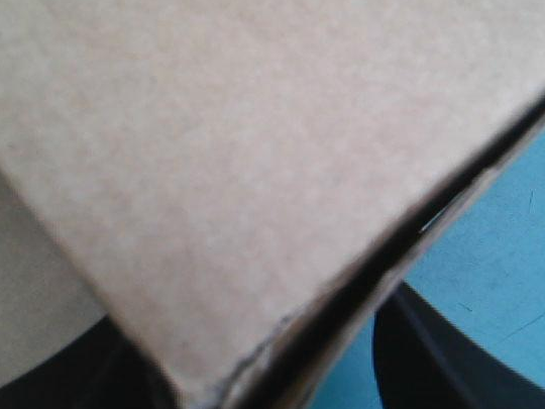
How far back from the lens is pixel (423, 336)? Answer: 9.3 cm from the camera.
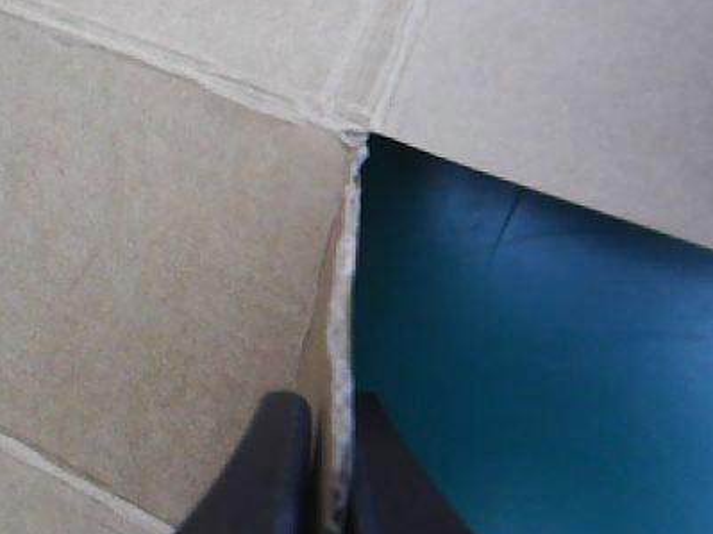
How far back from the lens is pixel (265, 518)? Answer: 8.7 cm from the camera.
